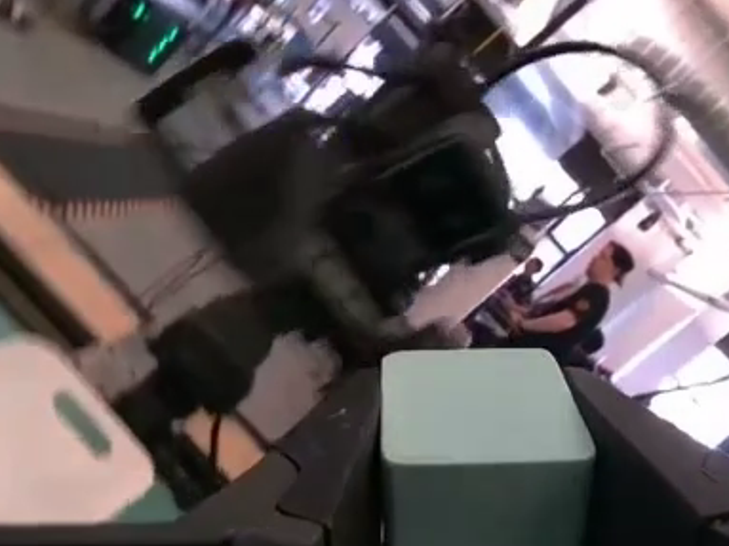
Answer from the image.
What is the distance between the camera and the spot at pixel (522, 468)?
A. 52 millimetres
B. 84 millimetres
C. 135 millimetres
B
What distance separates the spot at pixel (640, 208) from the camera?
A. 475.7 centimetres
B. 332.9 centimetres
A
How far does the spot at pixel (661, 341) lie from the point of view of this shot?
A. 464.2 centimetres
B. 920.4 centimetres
A
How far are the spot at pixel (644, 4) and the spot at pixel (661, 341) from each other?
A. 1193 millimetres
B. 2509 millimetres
B
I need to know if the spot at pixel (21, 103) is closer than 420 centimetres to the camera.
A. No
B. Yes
B
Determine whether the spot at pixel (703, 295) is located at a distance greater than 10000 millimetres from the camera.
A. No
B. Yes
A
